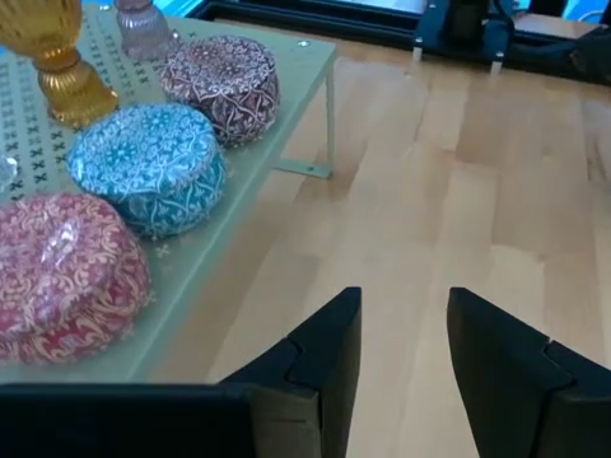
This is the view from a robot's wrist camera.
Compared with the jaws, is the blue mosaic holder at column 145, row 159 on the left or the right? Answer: Left.
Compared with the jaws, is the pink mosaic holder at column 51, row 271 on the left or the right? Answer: Left.
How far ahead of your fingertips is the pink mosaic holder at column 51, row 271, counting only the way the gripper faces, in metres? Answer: About 0.03 m.
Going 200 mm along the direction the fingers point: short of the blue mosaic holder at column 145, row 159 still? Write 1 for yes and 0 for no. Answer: 0
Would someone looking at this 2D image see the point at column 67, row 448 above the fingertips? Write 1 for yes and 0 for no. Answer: 0.
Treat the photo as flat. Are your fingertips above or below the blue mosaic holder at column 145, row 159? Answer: Below.
